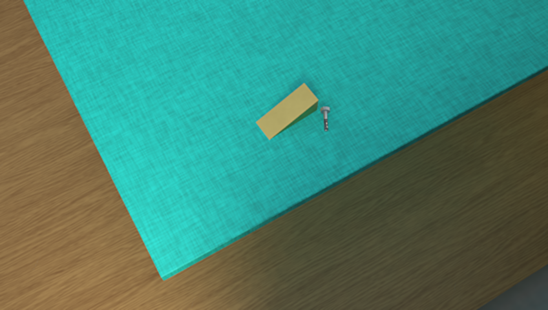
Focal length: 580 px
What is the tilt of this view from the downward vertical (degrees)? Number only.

24

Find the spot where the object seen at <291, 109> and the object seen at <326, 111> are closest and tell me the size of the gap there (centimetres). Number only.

0.6

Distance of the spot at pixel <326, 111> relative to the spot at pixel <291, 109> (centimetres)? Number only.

6.9

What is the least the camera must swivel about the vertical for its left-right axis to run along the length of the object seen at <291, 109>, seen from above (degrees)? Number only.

35

